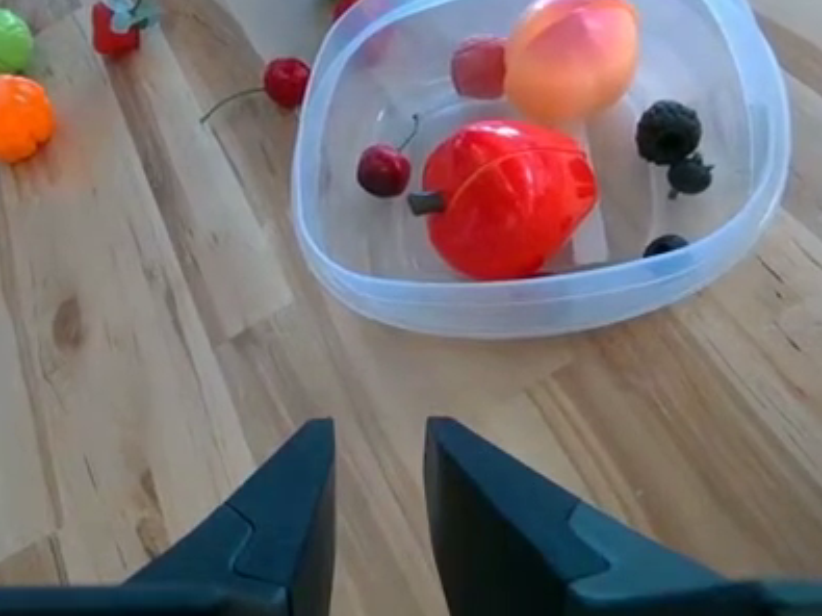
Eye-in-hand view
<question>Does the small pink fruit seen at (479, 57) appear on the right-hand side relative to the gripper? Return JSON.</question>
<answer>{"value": true}</answer>
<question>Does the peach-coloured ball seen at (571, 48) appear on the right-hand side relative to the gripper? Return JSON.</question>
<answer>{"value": true}</answer>
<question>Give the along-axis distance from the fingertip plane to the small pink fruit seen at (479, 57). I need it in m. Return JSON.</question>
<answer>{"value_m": 0.244}</answer>
